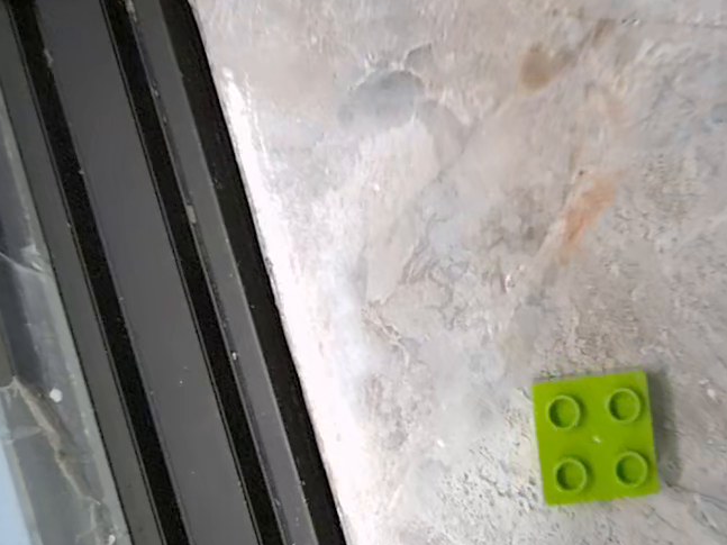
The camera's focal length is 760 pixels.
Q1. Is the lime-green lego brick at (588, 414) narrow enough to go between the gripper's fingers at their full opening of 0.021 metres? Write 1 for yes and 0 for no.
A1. 0

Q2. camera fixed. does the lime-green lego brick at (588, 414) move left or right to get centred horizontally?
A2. left

